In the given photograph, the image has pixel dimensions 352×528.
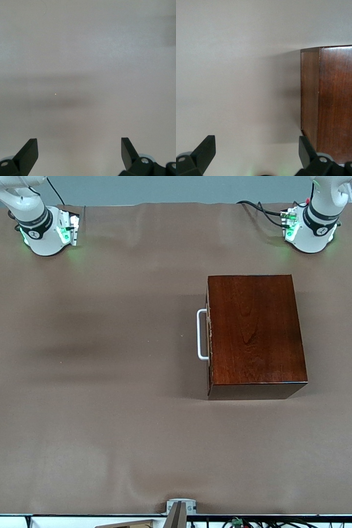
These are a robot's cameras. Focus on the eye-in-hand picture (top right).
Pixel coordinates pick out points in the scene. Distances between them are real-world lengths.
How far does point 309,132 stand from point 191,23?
0.578 meters

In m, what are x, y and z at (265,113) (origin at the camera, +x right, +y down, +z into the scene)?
(0.006, 0.111, 0.609)

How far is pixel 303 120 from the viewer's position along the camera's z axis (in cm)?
56.1

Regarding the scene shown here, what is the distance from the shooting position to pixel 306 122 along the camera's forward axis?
20.21 inches

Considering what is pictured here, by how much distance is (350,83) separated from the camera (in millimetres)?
356

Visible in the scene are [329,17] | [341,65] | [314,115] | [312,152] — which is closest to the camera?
[312,152]

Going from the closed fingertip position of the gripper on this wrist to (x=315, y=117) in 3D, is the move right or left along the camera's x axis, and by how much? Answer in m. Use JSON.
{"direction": "right", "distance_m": 0.154}

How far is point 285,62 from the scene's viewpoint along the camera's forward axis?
1.823ft

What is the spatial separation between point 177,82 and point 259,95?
34.1 centimetres

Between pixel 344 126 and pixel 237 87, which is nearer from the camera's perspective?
pixel 344 126

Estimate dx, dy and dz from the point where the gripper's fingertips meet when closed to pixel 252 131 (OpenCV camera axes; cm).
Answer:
(-4.2, 12.9, 46.7)

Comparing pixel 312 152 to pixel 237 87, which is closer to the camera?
pixel 312 152

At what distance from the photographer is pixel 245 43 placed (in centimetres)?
54.5

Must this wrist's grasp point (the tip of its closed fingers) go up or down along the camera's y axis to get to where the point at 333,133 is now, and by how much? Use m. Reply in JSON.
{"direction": "down", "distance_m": 0.064}

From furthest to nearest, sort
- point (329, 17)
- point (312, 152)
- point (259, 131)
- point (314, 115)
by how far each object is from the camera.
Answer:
point (259, 131) → point (329, 17) → point (314, 115) → point (312, 152)

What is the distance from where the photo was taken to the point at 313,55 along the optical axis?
1.281ft

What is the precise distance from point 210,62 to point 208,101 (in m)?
0.165

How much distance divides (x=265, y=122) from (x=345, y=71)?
381 millimetres

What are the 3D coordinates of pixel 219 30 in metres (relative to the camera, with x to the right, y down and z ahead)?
(-0.166, -0.216, 0.537)

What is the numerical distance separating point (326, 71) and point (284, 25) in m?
0.272

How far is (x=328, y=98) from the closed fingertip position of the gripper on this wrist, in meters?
0.270

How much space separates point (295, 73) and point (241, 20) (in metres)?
0.286

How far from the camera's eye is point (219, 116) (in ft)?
2.029

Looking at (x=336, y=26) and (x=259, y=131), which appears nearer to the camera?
(x=336, y=26)

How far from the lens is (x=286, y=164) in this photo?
26.17 inches

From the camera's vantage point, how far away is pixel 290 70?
56.2cm

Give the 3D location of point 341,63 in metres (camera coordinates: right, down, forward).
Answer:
(0.191, -0.061, 0.345)
